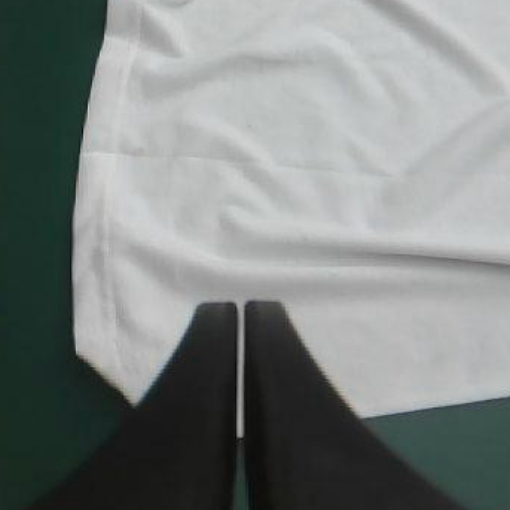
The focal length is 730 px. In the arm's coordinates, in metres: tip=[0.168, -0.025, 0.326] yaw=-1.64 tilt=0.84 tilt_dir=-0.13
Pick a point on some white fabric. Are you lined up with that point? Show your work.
White fabric: pixel (405, 100)
Spot straight below the gripper: (209, 473)
Gap right in the picture ≈ 0.116 m
Gap up in the picture ≈ 0.203 m
Picture right, in the arm's axes = (cos(yaw), sin(yaw)) = (cos(-1.64), sin(-1.64)) = (-0.069, -0.998)
Picture up, in the arm's axes = (-sin(yaw), cos(yaw)) = (0.998, -0.069)
Move = gap right × picture right + gap up × picture up = 0.116 × (-0.069, -0.998) + 0.203 × (0.998, -0.069) = (0.195, -0.130) m
New position = tip + move = (0.168, -0.025) + (0.195, -0.130) = (0.363, -0.155) m
Length of the move = √(0.195² + (-0.130)²) = 0.234 m
Lined up (within 0.02 m)? 0.234 ≥ 0.02, so no
